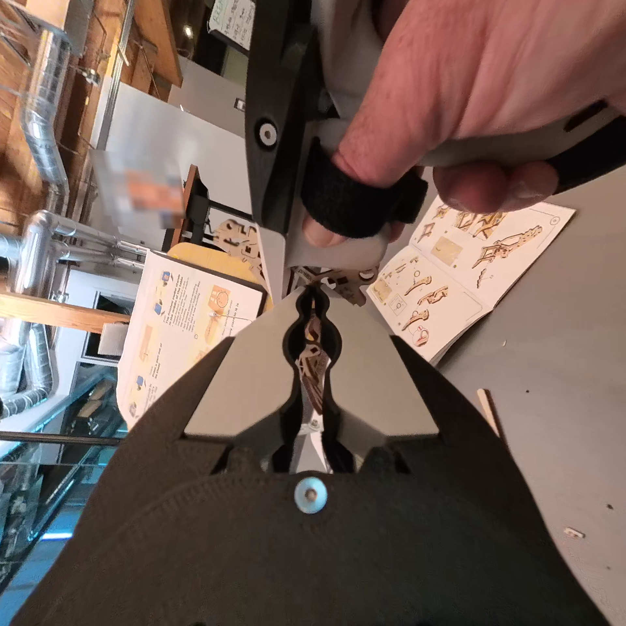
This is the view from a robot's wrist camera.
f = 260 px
Give me the range from the camera to the wooden model seen at (x=342, y=279). Round it. Don't use digits. Fifteen centimetres
Looking at this photo, what's the depth of the matte grey table seen at (x=558, y=406)? Round it. Don't use digits. Seventeen centimetres
Depth reading at pixel (x=262, y=241)? Round it. Don't use digits. Twelve centimetres
